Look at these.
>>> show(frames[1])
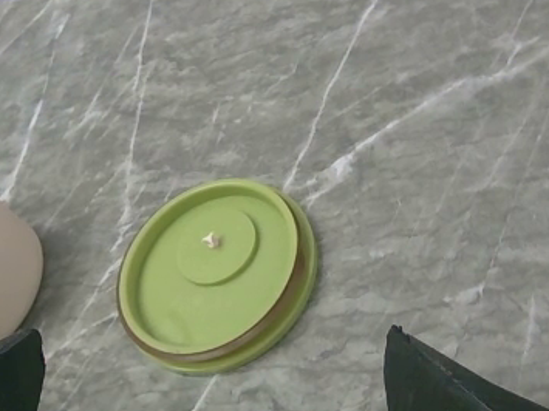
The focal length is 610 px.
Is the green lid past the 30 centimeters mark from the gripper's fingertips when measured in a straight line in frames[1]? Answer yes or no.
No
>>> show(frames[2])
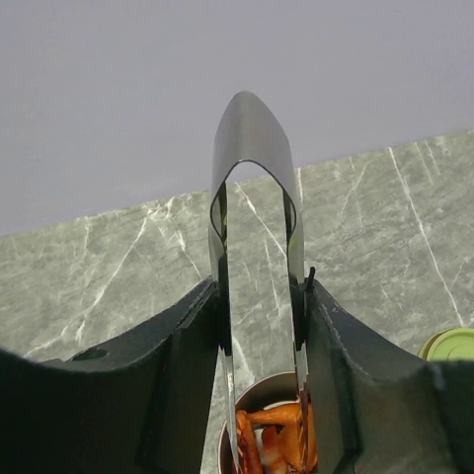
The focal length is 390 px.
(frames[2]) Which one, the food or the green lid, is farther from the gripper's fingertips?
The green lid
